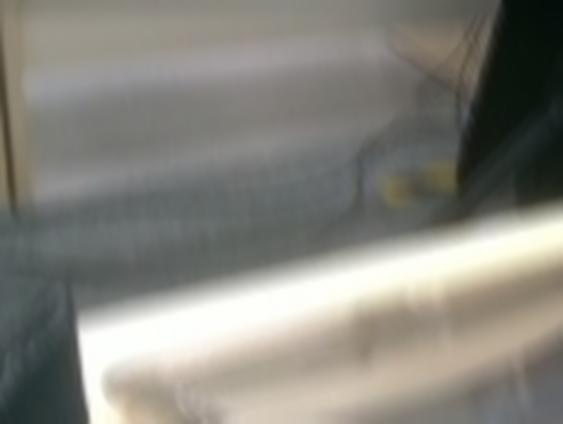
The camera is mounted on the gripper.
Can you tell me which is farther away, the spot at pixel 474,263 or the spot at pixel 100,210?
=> the spot at pixel 100,210
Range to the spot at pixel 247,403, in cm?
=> 25 centimetres
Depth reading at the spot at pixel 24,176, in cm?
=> 141 centimetres
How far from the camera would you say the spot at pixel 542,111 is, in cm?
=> 140 centimetres
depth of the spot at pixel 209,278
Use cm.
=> 137 centimetres
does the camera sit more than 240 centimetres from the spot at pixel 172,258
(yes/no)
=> no
